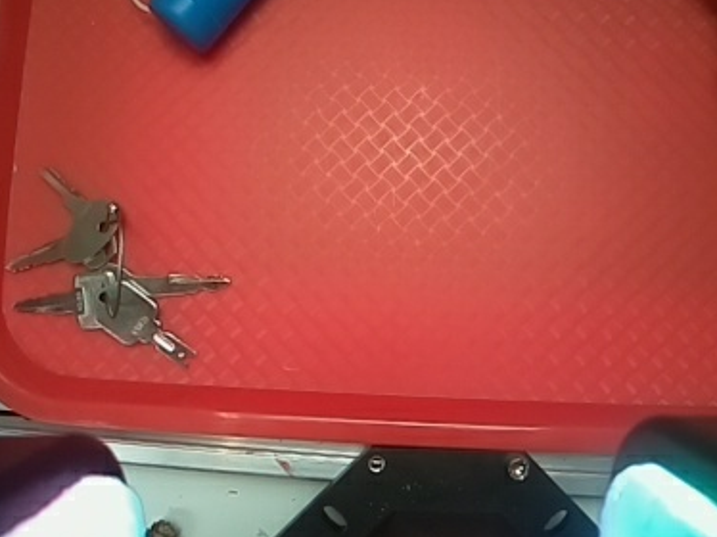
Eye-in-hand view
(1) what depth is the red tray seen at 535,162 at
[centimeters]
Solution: 29.8 centimeters
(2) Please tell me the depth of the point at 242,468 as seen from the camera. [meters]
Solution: 0.300 meters
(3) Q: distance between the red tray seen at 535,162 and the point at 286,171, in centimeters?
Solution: 11.8 centimeters
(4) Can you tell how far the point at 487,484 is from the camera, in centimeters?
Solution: 28.1 centimeters
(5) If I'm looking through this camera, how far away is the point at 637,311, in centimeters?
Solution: 29.3 centimeters
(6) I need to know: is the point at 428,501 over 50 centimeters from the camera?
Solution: no
